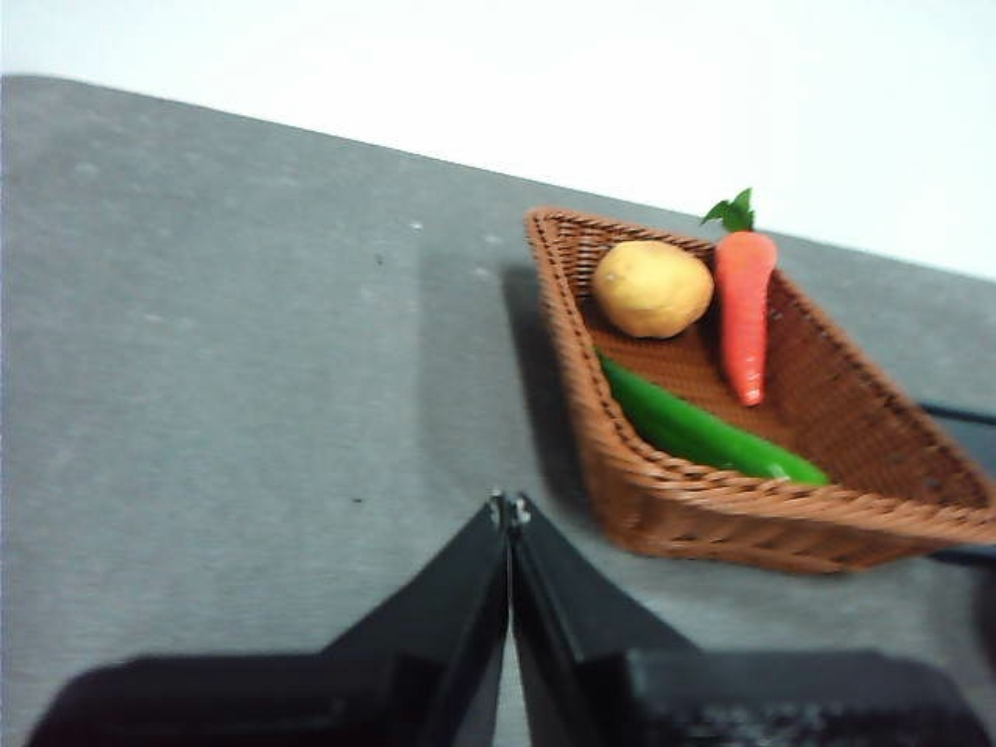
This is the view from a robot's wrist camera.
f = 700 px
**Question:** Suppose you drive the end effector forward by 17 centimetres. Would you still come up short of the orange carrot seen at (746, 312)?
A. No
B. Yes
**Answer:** B.

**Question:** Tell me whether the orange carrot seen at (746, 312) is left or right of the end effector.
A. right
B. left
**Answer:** A.

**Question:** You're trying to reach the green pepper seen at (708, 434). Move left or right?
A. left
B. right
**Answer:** B.

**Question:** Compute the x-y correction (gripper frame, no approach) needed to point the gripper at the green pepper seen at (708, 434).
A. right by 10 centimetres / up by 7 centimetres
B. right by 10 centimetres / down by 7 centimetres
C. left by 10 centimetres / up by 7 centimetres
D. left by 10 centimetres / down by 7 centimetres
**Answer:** B.

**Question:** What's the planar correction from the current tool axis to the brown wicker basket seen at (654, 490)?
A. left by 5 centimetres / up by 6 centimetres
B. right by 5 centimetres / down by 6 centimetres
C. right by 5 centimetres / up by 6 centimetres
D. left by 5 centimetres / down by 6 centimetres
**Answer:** B.

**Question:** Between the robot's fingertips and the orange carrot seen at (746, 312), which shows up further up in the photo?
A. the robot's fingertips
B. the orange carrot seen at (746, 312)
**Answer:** B.

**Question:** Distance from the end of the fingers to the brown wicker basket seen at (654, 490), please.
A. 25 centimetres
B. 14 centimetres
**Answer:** B.

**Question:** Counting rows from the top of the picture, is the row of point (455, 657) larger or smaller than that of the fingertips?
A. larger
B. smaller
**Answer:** A.

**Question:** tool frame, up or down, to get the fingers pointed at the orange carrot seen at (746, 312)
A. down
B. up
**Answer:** A.

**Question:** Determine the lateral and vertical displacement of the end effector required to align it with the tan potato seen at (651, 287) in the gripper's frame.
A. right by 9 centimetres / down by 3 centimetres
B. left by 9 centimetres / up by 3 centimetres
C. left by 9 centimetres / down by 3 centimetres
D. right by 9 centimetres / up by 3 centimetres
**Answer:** A.

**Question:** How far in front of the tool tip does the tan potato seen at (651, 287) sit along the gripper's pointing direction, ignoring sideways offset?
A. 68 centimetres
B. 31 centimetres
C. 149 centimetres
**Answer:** B.

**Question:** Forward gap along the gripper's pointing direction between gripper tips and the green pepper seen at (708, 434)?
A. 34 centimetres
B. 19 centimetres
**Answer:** B.

